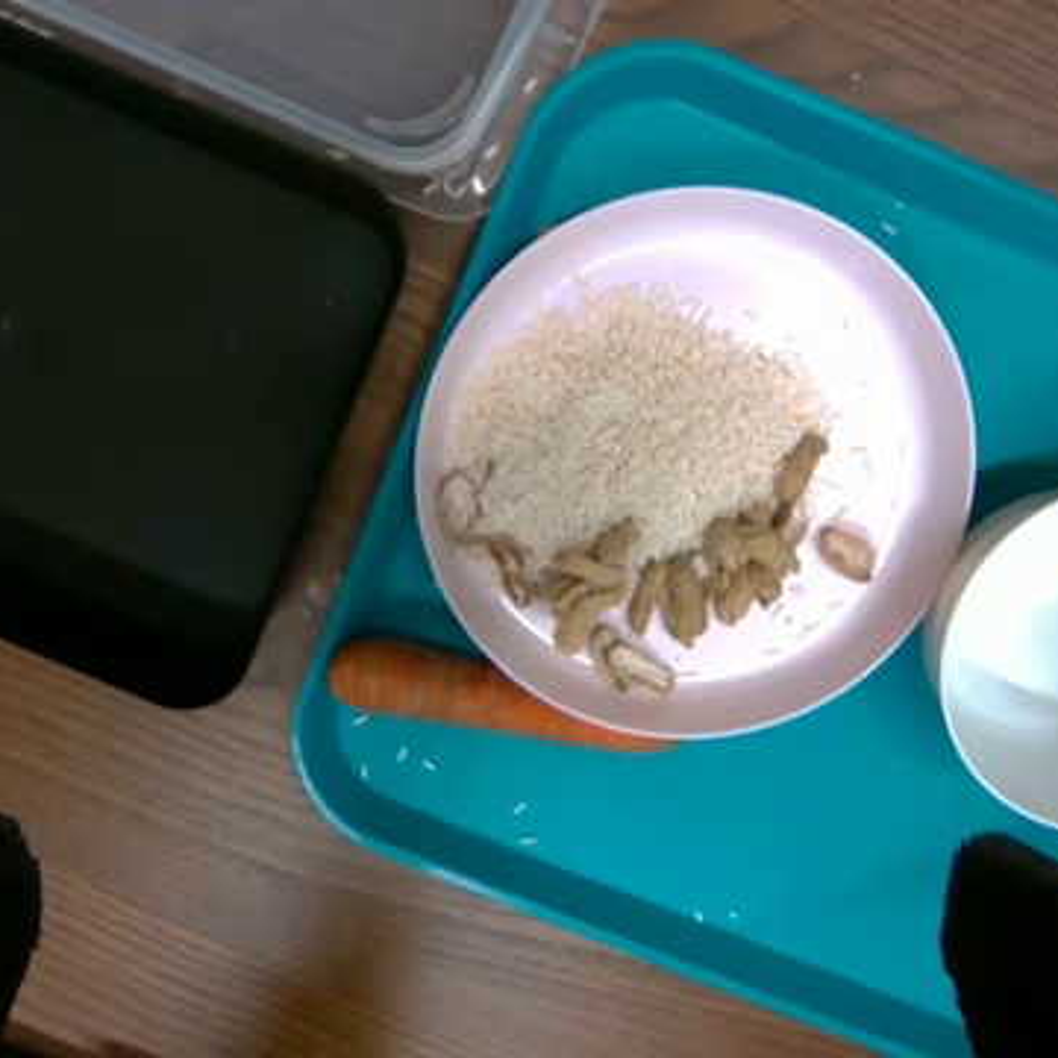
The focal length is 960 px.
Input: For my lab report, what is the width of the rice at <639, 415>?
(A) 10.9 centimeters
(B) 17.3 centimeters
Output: A
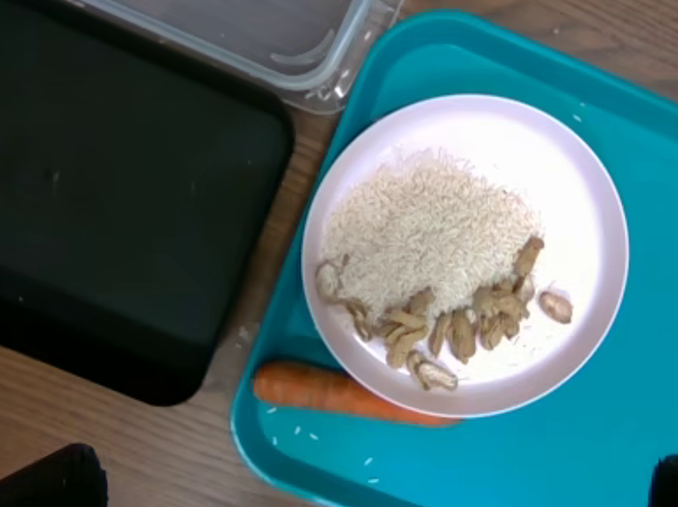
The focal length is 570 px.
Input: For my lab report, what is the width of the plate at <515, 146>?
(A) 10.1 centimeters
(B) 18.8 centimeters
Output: B
